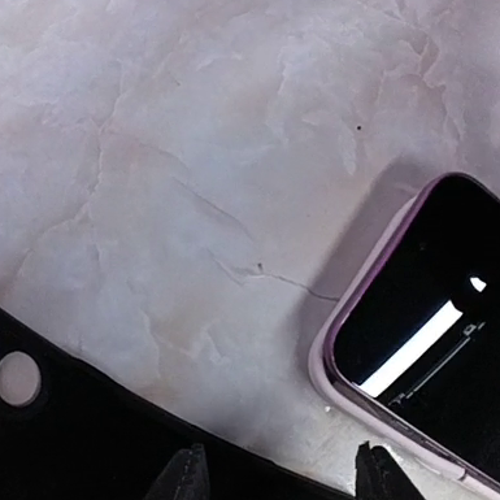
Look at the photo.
The forward distance from the fingertips along the approach axis to the phone near [457, 344] is 4 cm.
Relative to the gripper, the phone near [457, 344] is on the right.
The alignment correction needed for the pink case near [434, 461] in the gripper's frame is 4 cm right and 2 cm down.
